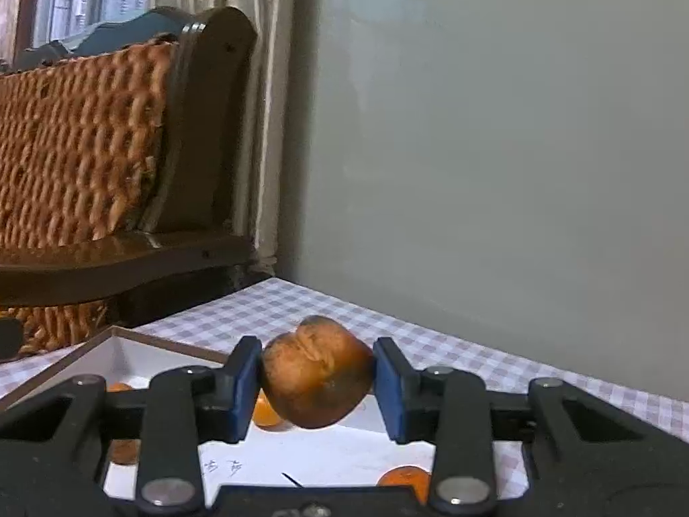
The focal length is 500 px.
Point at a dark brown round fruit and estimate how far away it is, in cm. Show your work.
Pixel: (316, 369)
Edge pixels: (276, 411), (352, 335)
Size in the image = sqrt((352 - 276)^2 + (411 - 335)^2) = 107 px
Real size: about 2.9 cm
Depth = focal length * real size / size in the image = 500 * 2.9 / 107 = 13.6 cm
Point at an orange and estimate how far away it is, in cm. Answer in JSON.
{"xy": [405, 473], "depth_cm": 28.6}
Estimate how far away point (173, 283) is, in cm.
63.8
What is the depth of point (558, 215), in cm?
52.7
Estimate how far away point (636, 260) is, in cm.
47.4
